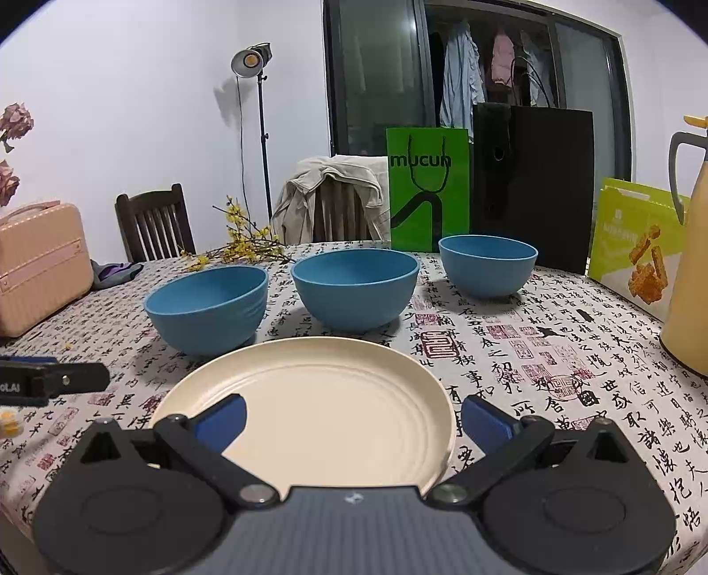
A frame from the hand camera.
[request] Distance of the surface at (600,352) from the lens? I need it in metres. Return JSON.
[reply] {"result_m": 0.302}
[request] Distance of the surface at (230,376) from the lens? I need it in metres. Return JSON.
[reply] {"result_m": 0.263}
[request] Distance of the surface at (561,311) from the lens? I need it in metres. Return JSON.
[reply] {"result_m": 0.406}
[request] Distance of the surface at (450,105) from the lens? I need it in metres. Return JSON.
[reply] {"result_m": 2.295}
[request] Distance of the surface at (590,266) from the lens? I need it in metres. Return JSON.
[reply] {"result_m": 0.520}
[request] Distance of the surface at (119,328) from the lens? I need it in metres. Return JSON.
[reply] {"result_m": 0.435}
